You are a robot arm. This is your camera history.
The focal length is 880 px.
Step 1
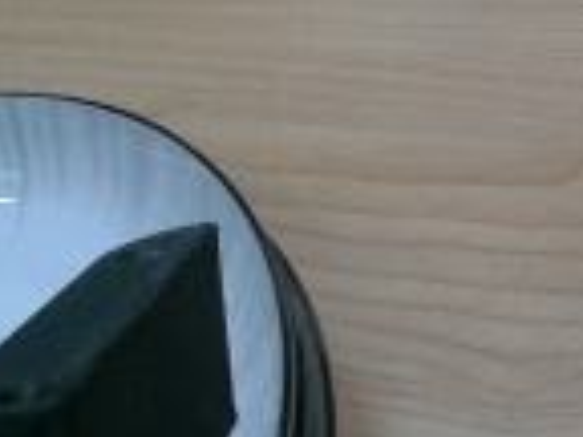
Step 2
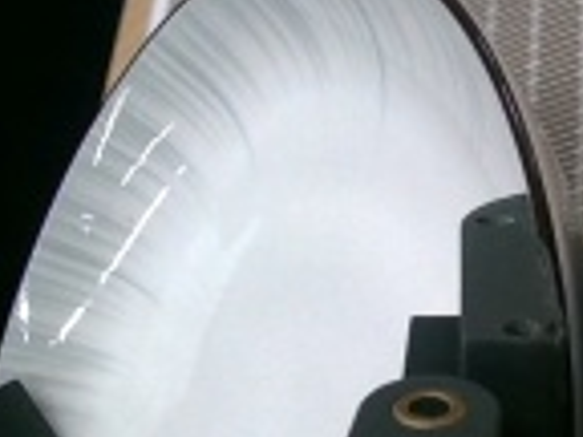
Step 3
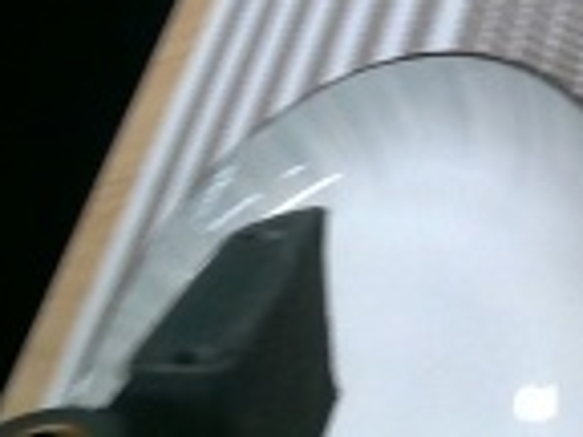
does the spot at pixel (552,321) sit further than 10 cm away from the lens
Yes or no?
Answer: yes
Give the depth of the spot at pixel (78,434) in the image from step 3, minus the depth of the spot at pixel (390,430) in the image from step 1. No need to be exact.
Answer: -11 cm
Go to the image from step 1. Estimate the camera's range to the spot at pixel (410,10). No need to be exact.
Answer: approx. 28 cm
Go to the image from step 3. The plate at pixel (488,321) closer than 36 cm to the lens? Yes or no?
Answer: yes
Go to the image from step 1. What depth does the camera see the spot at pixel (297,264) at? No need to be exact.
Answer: approx. 23 cm
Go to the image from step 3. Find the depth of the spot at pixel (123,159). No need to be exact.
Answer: approx. 39 cm
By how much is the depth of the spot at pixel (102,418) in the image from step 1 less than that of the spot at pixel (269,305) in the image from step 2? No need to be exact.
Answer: 12 cm
